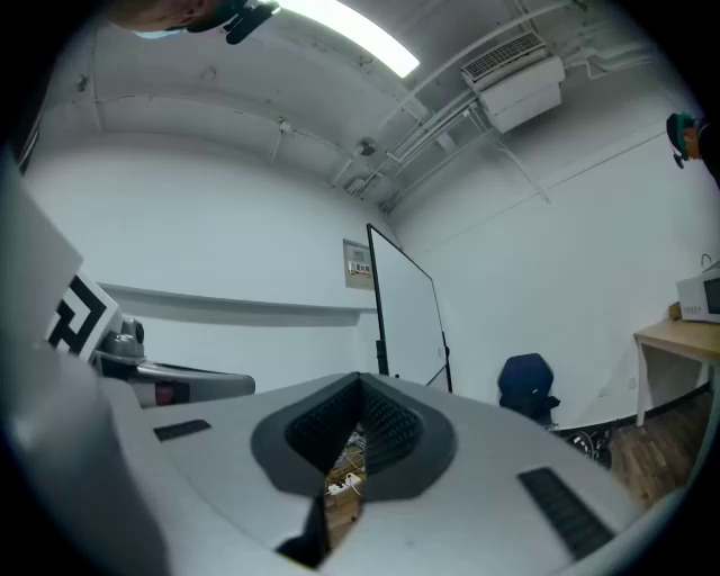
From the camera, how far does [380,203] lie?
2429 millimetres

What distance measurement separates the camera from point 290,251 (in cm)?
133.4

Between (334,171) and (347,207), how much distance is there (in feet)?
1.607

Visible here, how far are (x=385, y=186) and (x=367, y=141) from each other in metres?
0.795

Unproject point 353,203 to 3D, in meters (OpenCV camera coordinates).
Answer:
(-0.108, -1.112, 2.098)

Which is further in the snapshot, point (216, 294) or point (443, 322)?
point (443, 322)

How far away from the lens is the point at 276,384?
1.079m

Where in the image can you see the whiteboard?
[410,317]

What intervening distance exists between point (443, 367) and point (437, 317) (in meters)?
0.476

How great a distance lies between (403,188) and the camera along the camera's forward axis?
86.98 inches

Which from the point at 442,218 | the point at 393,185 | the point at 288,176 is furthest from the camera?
the point at 393,185

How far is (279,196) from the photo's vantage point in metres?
1.415

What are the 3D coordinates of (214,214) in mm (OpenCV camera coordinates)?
(-1124, -558, 993)

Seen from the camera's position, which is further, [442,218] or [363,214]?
[363,214]

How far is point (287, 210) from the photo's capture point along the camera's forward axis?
143.0 cm

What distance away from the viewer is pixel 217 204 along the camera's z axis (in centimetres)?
102.3

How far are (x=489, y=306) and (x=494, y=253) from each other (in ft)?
1.676

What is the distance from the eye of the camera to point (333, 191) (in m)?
1.928
